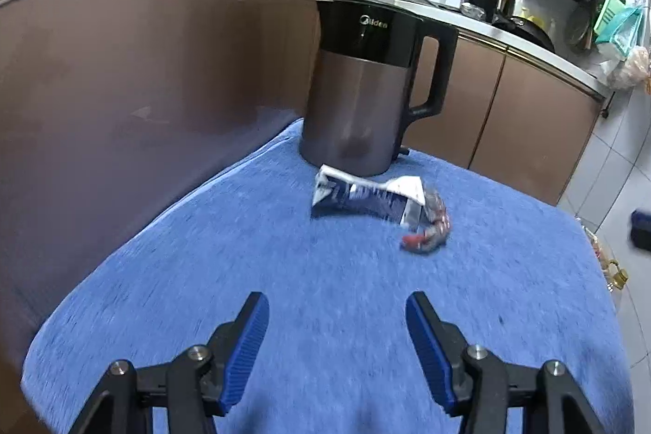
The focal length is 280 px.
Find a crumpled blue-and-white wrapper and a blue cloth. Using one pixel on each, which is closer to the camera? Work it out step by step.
Crumpled blue-and-white wrapper: pixel (364, 196), depth ≈ 31.4 cm
Blue cloth: pixel (341, 373), depth ≈ 18.3 cm
Compare the depths: 18.3 < 31.4
Answer: blue cloth
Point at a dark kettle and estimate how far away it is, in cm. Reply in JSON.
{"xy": [369, 86], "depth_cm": 32.5}
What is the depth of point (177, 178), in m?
0.292
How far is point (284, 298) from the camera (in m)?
0.226
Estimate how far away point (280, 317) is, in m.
0.212
